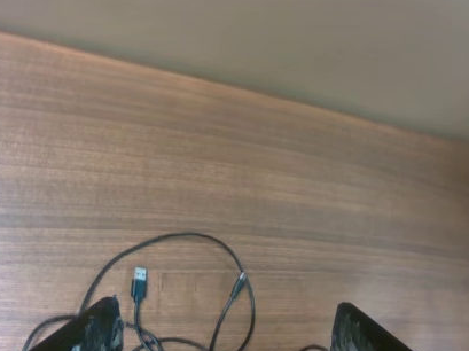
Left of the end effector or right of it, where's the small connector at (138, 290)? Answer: left
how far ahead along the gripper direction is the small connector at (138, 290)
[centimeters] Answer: approx. 21.7 centimeters
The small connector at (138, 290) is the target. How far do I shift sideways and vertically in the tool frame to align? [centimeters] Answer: left by 9.4 centimeters and down by 18.5 centimeters
